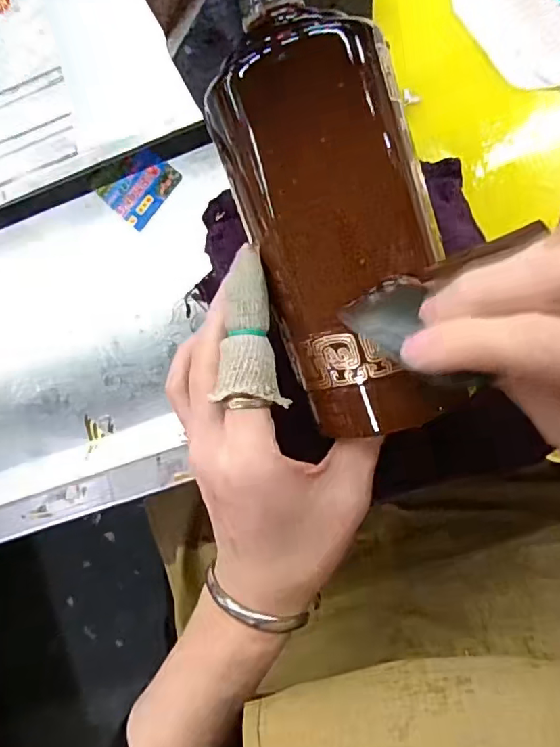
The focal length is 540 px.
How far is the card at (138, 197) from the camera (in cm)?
35.3
